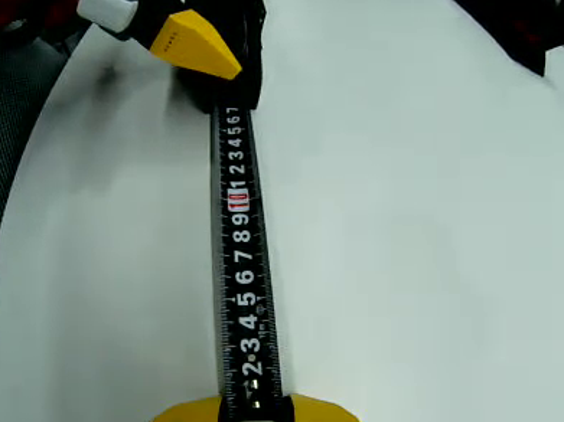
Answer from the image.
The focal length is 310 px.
(1) What's the camera's distance to the case seen at 231,39 in inches?
Solution: 7 in.
(2) Given 10 in, is the spot at pixel 230,160 nearer the camera than that? Yes or no?
Solution: Yes.
(3) If I'm looking through this camera, how far away is the blade seen at 241,241 in inches?
Solution: 5 in.
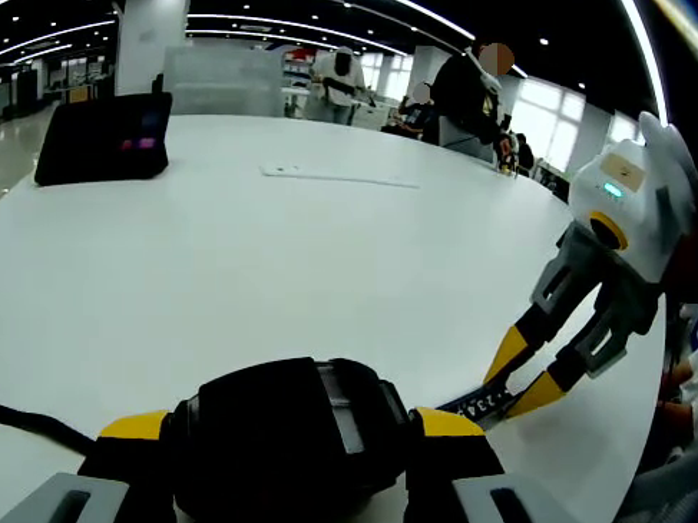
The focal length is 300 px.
(4) What's the camera's distance to the spot at pixel 283,152 in inches?
Solution: 23 in.
(5) Given 2 in, is the tape measure seen at 280,464 nearer the camera than that? Yes or no?
Solution: No.
(6) If I'm looking through this camera, how far away is the spot at pixel 505,353 in inches?
Solution: 8 in.
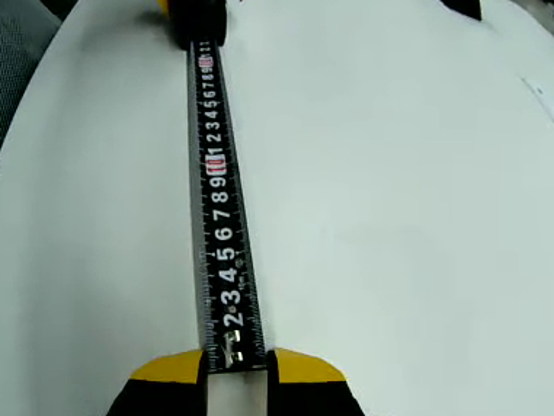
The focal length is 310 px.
(7) What's the camera's distance to the case seen at 192,2 in inches?
Solution: 8 in.
(8) Given 14 in, is the spot at pixel 18,181 nearer the camera than that? Yes or no?
Solution: Yes.
(9) If I'm looking through this camera, how far away is the spot at pixel 252,314 in inches?
Solution: 5 in.
